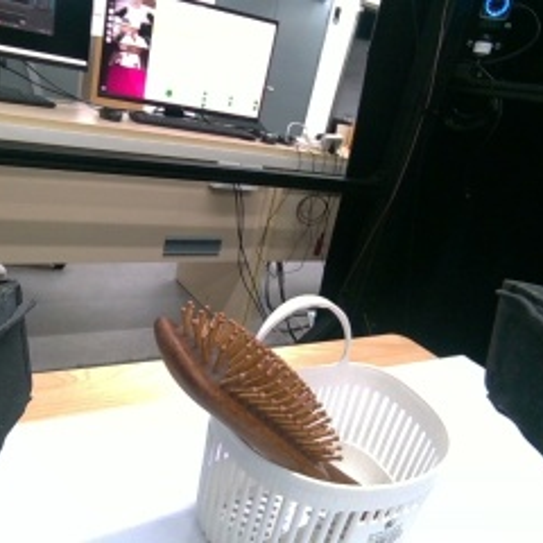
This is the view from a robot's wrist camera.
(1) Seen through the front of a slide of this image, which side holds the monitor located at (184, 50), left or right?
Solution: left
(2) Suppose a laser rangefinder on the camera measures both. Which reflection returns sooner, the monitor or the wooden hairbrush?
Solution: the wooden hairbrush
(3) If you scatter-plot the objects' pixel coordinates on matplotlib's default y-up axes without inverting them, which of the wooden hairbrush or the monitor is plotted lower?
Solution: the monitor
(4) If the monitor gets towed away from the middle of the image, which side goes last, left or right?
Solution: right
